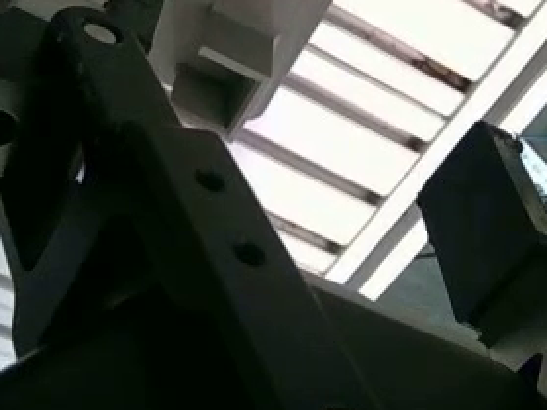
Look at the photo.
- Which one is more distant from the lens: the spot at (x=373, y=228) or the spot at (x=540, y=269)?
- the spot at (x=373, y=228)
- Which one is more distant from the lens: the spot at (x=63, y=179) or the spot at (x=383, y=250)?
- the spot at (x=383, y=250)
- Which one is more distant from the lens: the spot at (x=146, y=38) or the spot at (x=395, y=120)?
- the spot at (x=395, y=120)
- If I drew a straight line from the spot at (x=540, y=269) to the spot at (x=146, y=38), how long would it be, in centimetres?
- 7.3 centimeters
